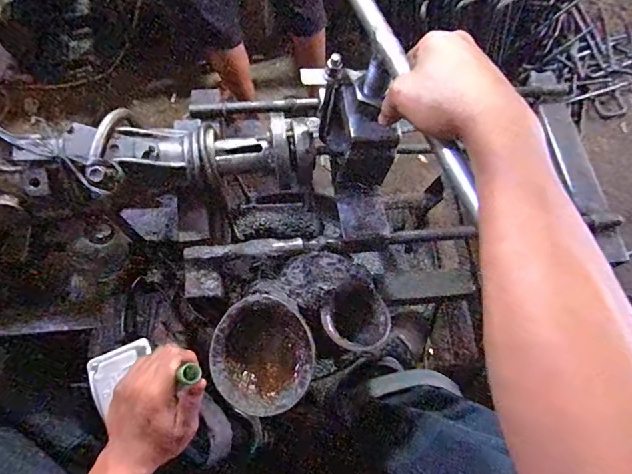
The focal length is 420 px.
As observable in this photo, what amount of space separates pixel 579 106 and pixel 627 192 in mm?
356

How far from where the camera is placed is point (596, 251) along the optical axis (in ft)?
0.804

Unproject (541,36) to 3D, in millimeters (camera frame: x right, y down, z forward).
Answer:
(765, -679, 1424)

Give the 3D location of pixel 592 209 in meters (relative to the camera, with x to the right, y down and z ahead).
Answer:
(0.344, -0.034, 0.522)

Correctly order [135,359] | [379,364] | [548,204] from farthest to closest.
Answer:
[379,364]
[135,359]
[548,204]

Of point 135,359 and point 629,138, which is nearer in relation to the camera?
point 135,359

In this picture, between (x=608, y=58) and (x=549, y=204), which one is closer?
(x=549, y=204)

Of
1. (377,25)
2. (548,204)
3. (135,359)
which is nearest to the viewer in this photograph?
(548,204)

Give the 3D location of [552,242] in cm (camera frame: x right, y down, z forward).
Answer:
(13.6, 0.3, 24.1)

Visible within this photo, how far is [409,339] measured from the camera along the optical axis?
851 millimetres

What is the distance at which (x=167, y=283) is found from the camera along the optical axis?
553mm

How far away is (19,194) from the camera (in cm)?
43.6

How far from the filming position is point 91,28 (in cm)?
145.8

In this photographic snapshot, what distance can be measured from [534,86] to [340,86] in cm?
33.6

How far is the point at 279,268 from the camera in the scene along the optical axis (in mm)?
495

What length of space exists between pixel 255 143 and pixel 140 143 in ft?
0.404

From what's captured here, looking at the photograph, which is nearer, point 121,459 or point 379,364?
point 121,459

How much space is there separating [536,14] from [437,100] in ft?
4.621

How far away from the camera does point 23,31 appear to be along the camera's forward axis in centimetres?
146.8

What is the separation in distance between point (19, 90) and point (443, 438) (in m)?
1.659

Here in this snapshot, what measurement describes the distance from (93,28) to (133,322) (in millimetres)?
1348

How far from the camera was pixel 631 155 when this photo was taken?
58.71 inches

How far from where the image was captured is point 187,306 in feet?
1.777
